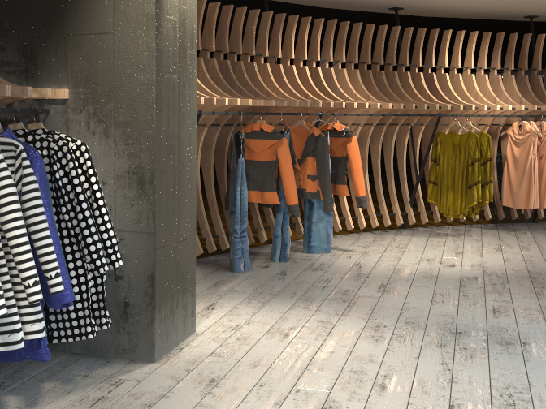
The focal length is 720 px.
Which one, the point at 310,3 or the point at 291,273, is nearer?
the point at 291,273

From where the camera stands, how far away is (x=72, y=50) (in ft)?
13.2

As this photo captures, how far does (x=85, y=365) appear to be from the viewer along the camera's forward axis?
4041 millimetres

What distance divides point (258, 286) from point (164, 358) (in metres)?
1.89

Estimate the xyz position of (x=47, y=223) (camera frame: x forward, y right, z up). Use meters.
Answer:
(3.41, -1.08, -0.09)

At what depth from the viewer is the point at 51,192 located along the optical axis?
373 centimetres

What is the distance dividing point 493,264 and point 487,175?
5.76ft

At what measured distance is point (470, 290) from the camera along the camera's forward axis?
19.8ft

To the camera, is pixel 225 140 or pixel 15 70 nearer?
pixel 15 70

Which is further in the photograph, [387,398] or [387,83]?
[387,83]

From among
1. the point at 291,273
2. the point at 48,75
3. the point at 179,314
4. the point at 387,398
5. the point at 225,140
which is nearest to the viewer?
the point at 387,398

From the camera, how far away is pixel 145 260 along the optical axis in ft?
13.3

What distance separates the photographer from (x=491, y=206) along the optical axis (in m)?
11.7

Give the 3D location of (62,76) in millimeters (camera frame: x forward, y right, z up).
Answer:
(4064, -1215, 737)

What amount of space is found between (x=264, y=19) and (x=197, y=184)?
198 centimetres

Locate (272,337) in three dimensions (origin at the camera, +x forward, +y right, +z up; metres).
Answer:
(4.63, -0.01, -0.85)

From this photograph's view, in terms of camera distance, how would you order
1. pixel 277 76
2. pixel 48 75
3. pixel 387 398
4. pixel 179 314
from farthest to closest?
1. pixel 277 76
2. pixel 179 314
3. pixel 48 75
4. pixel 387 398

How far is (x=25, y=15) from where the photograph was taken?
13.4 feet

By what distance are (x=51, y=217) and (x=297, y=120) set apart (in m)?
4.65

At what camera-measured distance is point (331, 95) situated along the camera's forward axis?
8.04 metres

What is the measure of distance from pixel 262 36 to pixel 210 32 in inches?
31.7

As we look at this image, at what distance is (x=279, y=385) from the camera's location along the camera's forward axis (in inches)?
151

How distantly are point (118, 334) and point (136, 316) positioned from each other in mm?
163
